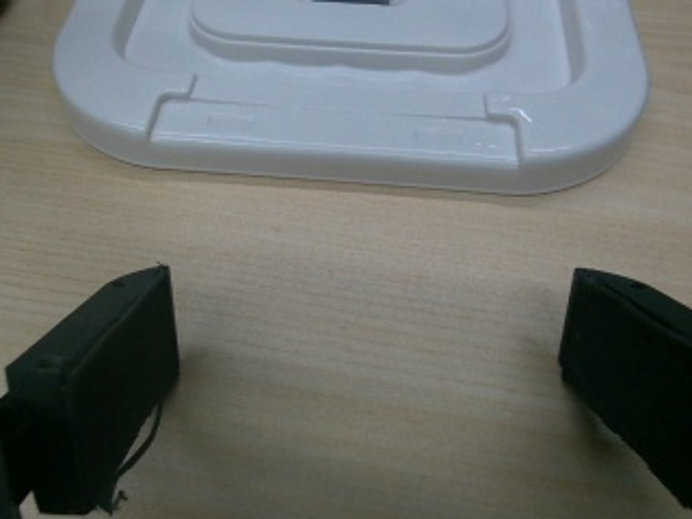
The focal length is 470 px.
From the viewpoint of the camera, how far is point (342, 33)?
0.454 ft

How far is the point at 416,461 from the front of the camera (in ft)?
0.313

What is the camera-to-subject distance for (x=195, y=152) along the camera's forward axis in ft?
0.401

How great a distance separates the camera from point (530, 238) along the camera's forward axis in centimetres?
12.2

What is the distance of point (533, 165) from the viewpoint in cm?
11.9

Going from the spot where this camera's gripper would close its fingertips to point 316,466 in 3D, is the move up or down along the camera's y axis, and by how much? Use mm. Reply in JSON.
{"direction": "down", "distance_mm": 35}

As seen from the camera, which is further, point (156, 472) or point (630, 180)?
point (630, 180)

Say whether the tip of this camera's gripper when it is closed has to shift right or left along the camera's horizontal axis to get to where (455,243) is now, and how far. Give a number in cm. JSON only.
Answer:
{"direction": "right", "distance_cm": 2.4}

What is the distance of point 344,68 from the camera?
0.456 feet

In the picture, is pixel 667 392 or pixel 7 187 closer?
pixel 667 392

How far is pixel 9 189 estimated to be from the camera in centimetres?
12.5

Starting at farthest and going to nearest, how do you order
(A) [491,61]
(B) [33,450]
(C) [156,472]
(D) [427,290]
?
(A) [491,61] → (D) [427,290] → (C) [156,472] → (B) [33,450]

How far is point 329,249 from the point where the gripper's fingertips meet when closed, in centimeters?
1.3

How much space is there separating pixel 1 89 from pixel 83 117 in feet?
0.148

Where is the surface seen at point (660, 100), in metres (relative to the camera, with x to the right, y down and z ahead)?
(0.096, -0.049, 0.147)

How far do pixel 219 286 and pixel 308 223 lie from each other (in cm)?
2.8

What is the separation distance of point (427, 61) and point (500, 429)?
0.101m

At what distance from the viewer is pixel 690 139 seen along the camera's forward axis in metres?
0.139

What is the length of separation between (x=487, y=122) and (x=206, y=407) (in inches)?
3.87

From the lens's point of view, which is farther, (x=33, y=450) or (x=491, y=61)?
(x=491, y=61)

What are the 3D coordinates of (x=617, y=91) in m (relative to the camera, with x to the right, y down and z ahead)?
(0.072, -0.045, 0.128)

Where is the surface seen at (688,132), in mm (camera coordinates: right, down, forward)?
(100, -37, 140)

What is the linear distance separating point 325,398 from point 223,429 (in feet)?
0.073

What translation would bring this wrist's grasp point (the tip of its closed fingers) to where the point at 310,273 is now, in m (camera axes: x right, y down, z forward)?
(-0.013, -0.003, 0.003)

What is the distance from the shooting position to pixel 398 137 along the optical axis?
12.1 centimetres

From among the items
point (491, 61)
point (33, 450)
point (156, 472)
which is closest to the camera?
point (33, 450)
